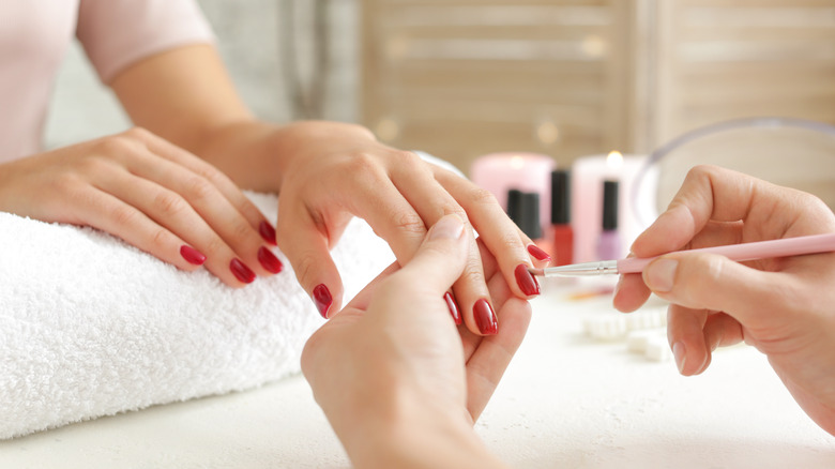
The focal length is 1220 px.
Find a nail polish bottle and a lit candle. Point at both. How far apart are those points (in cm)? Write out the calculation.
Nail polish bottle: pixel (561, 218), depth ≈ 81.8 cm
Lit candle: pixel (593, 202), depth ≈ 85.2 cm
Gap in the image plane ≈ 2.9 cm
Depth gap = 85.2 - 81.8 = 3.4 cm
Total distance = √(gap in the image plane² + depth gap²) = √(2.9² + 3.4²) = 4.5 cm
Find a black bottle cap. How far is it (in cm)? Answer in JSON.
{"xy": [561, 197], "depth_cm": 81.5}
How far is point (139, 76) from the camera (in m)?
0.831
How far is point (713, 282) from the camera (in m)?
0.516
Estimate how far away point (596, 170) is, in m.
0.855
